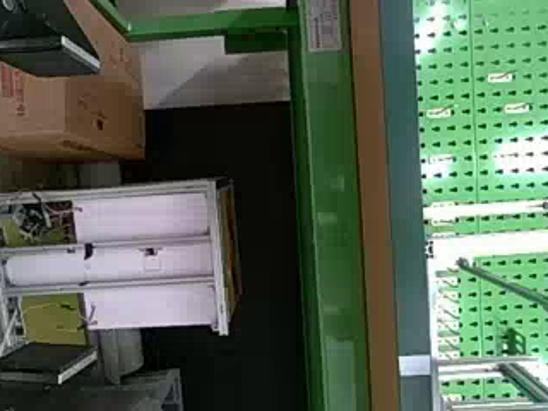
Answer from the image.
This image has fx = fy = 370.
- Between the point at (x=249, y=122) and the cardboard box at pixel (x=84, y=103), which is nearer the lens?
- the cardboard box at pixel (x=84, y=103)
